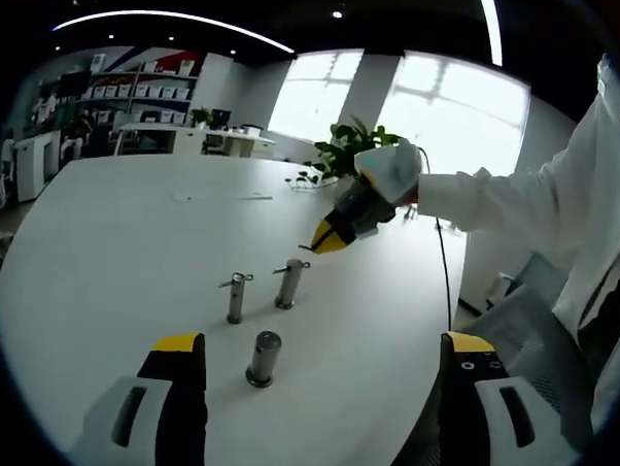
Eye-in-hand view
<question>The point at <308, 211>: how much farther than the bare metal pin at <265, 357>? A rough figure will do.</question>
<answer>49 cm</answer>
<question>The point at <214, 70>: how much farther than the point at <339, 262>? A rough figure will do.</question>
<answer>348 cm</answer>
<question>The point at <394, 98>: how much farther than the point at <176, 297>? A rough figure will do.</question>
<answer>207 cm</answer>
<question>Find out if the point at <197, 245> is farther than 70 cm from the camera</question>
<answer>no</answer>
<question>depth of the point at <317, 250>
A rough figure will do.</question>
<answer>32 cm</answer>
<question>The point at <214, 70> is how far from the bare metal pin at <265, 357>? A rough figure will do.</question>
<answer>603 cm</answer>
